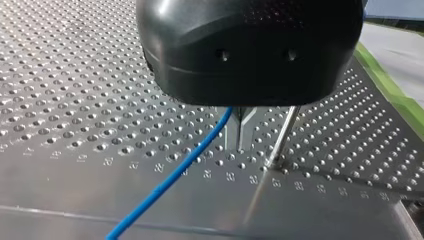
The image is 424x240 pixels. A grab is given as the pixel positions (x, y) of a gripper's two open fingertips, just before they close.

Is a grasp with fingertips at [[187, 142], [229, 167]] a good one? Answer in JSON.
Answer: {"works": true}

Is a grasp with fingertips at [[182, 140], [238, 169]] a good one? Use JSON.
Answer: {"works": true}

